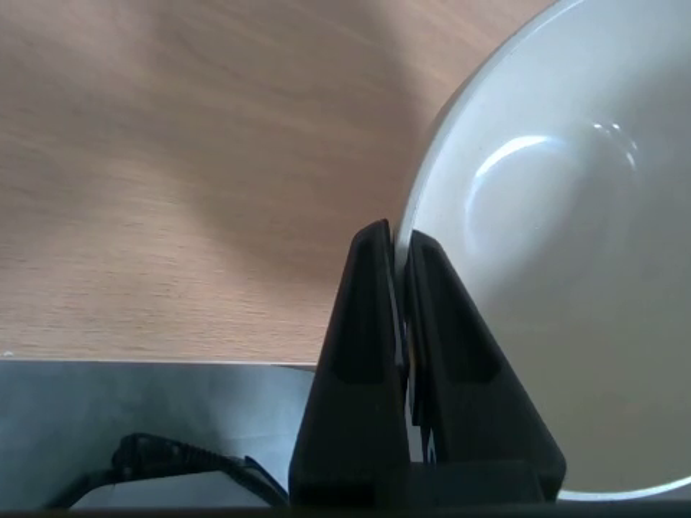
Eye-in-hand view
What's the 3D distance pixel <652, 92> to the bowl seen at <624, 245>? About 5.2 centimetres
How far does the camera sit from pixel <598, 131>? About 15.2 centimetres
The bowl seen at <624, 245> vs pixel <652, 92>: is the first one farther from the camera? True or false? True
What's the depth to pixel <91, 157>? About 14.0 centimetres
